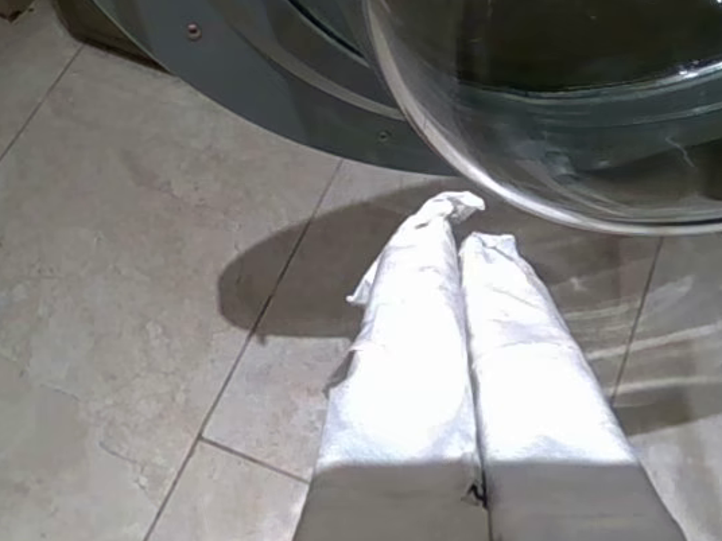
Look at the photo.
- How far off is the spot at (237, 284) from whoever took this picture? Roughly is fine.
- Depth: 89 centimeters.
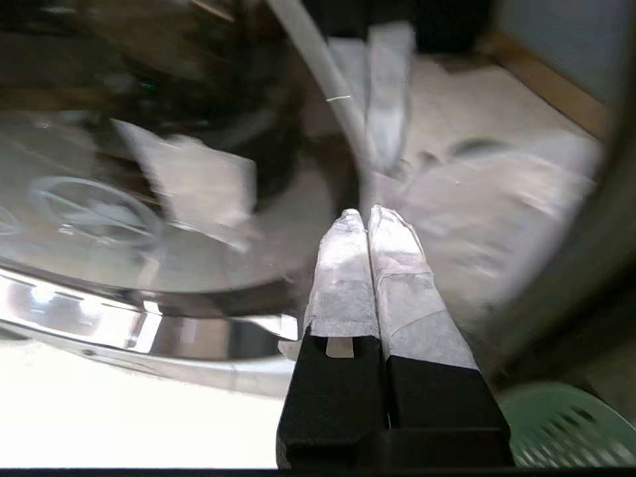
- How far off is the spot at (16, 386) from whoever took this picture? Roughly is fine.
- Depth: 75 centimeters.
